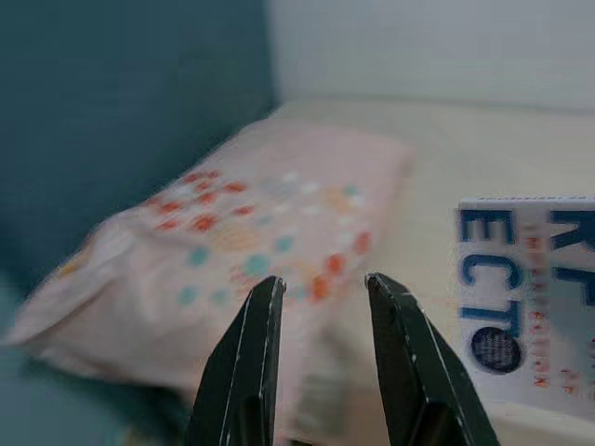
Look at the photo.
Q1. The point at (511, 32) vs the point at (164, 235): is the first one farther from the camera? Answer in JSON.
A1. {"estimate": true}

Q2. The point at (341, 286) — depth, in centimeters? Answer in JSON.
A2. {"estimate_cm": 52.7}

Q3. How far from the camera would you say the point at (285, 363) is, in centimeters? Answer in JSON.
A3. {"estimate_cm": 43.0}

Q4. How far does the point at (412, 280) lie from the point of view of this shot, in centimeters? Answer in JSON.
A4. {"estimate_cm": 58.5}

